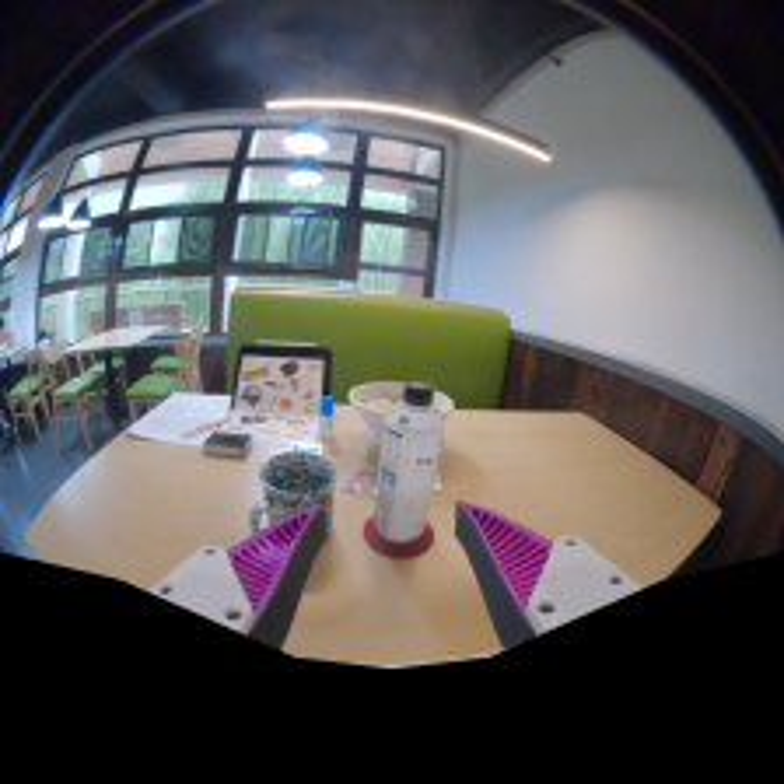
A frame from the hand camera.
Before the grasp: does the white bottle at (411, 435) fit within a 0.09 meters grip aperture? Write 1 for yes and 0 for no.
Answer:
1
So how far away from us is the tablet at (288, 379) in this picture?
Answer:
0.722 meters
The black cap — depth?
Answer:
0.302 meters
